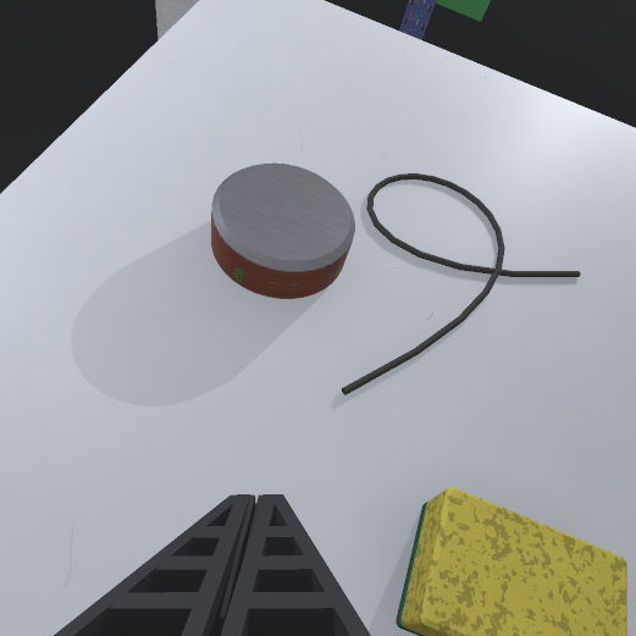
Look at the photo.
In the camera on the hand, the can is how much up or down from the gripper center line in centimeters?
up: 1.8
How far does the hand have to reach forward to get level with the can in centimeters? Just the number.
20.8
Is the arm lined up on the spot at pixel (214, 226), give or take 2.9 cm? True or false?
false
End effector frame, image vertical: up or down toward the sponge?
down
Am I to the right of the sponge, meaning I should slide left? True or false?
false
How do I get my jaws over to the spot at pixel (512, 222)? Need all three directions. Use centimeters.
right: 14.7; up: 0.3; forward: 31.8
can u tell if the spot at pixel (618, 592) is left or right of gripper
right
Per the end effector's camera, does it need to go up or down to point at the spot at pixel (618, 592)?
down
